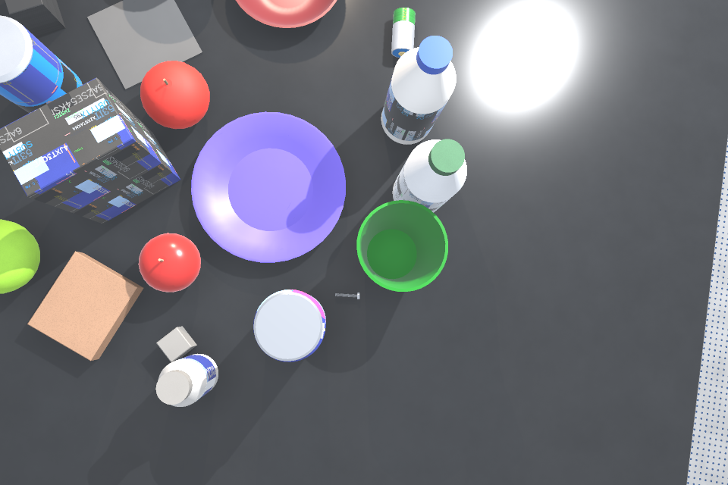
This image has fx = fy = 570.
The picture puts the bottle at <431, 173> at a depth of 0.515 metres.
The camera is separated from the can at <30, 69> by 0.536 metres.
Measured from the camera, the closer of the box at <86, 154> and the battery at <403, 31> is the box.
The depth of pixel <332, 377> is 0.631 metres.
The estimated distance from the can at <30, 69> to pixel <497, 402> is 0.588 metres.
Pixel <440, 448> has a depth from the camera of 0.630 metres.
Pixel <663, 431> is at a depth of 0.648 metres.
